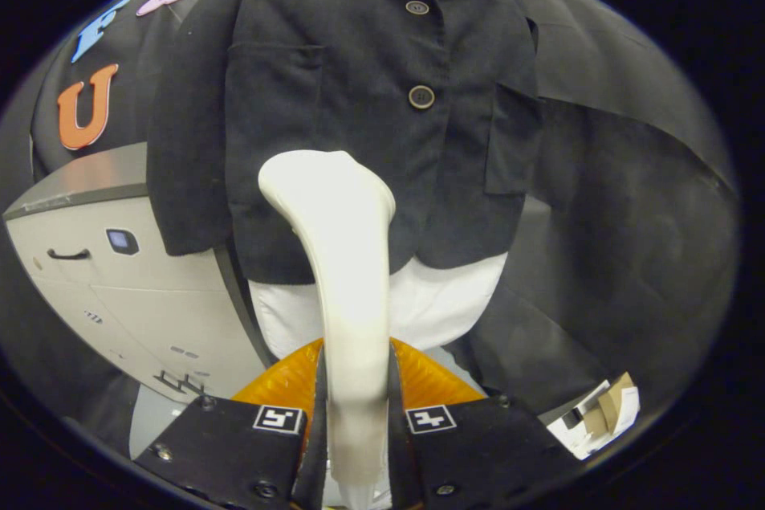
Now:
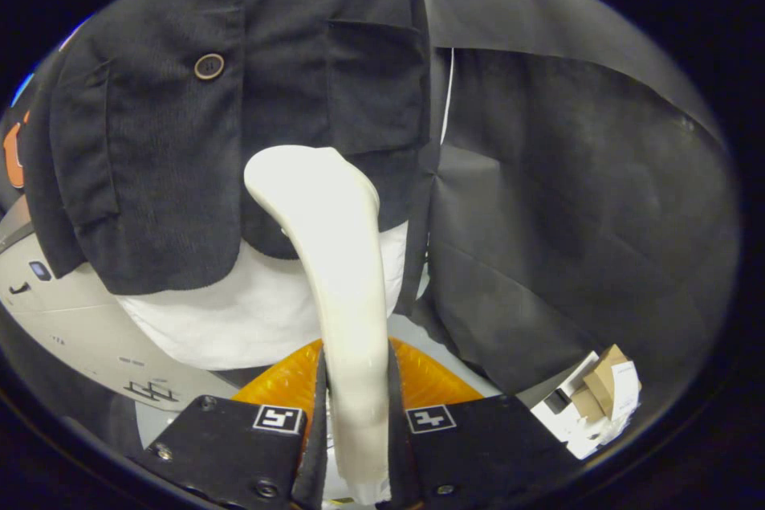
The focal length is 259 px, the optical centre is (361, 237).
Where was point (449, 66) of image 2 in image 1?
hidden
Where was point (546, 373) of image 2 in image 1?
[560, 400]
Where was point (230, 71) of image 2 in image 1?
[438, 108]
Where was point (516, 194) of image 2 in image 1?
[563, 237]
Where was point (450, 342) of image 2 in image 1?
[475, 369]
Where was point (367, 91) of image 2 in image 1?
[510, 148]
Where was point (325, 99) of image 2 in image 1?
[486, 148]
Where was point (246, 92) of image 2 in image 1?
[447, 130]
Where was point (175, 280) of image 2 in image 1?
hidden
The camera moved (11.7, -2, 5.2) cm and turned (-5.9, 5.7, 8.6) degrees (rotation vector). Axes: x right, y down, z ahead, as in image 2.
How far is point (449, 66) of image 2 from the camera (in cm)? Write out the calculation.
Match in image 1: hidden, so can't triangulate
Depth ≈ 57.6 cm
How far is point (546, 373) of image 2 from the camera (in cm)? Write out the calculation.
Match in image 1: (560, 400)
Lens distortion: too large to triangulate
Depth ≈ 58.3 cm
